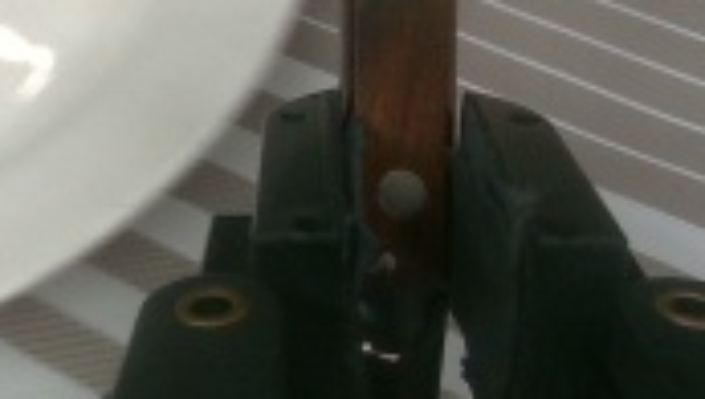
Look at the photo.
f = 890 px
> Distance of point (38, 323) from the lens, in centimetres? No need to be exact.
~19 cm.
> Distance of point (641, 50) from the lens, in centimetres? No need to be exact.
~22 cm.
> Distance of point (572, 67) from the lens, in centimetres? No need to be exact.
~22 cm.
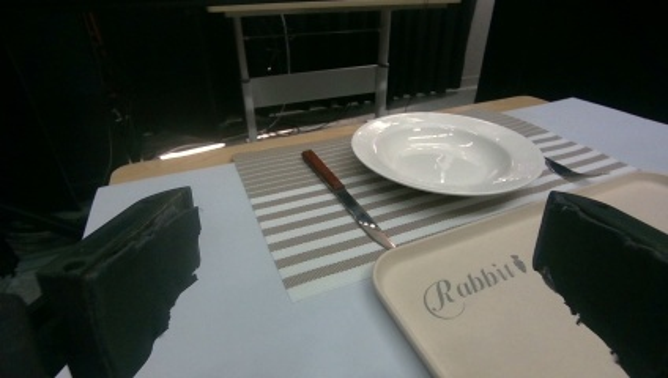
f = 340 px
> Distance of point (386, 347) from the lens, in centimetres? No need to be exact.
~22 cm.
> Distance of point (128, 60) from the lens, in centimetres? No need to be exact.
~164 cm.
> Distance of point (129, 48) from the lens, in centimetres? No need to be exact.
~160 cm.
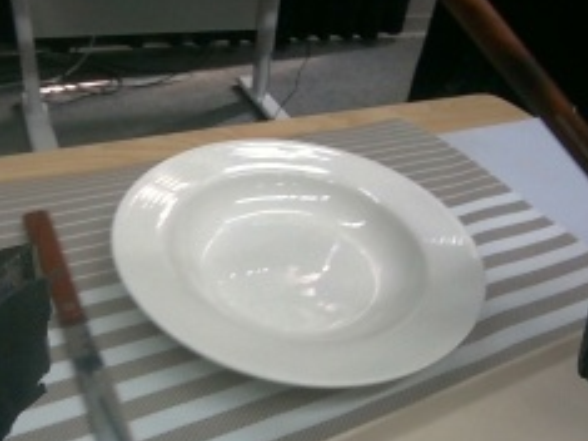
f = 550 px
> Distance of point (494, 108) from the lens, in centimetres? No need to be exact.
~65 cm.
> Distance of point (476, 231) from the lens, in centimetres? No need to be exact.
~41 cm.
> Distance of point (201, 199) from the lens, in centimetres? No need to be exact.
~35 cm.
